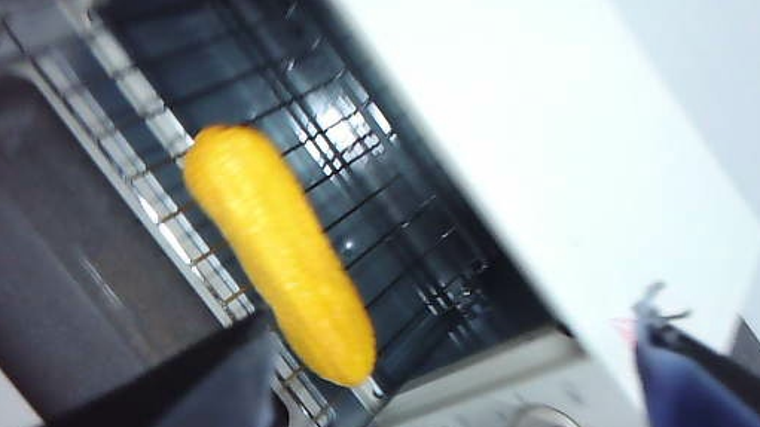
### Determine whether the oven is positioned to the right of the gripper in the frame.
Yes.

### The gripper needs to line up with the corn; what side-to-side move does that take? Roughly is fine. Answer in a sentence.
The left/right gap between the gripper fingers and the corn measures 80 mm left.

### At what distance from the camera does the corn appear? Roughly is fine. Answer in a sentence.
Seen from the camera, the corn lies at a depth of 299 mm.

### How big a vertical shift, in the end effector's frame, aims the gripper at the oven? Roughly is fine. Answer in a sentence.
In the end effector frame, the vertical misalignment between the approach axis and the oven is 6 mm up.

